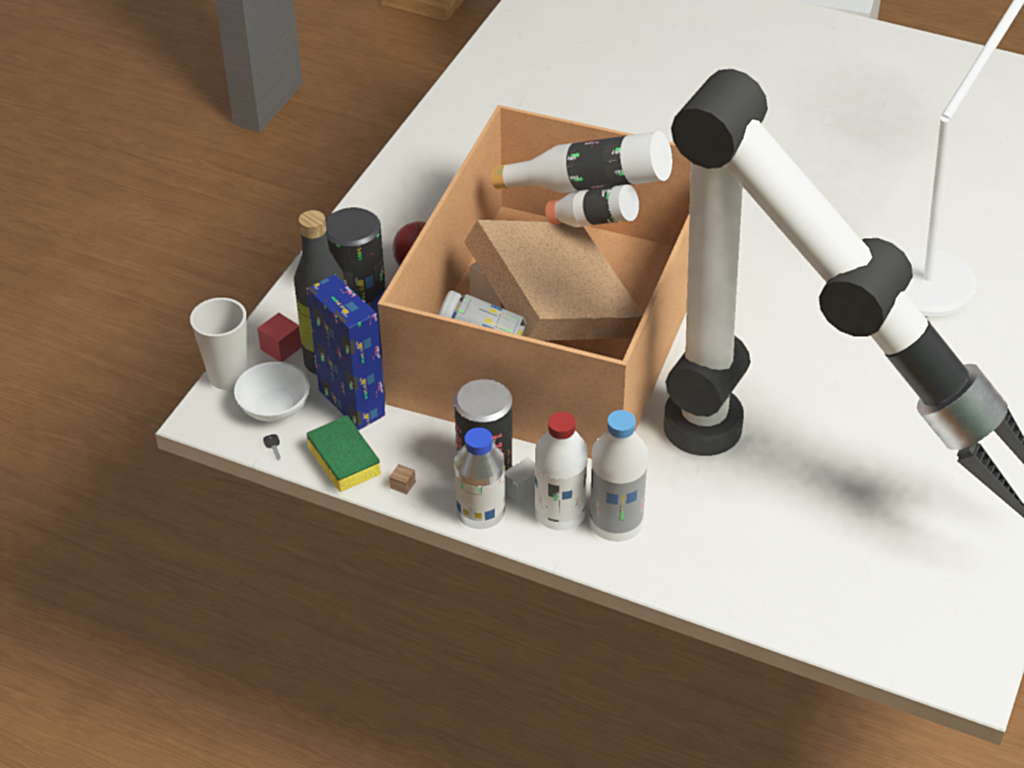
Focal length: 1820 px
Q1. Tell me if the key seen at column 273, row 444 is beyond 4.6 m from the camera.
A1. nope

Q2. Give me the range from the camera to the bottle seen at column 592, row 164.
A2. Estimated at 2.22 m.

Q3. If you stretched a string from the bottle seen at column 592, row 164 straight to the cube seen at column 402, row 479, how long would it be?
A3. My estimate is 0.45 m.

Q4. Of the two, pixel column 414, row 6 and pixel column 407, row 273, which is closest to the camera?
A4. Pixel column 407, row 273 is nearer.

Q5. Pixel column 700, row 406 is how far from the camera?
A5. Its depth is about 2.11 m.

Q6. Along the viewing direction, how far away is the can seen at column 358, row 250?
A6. It's about 2.28 m away.

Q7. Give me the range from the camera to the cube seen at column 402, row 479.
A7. 2.11 m from the camera.

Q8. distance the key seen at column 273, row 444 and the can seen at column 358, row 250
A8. 0.28 m

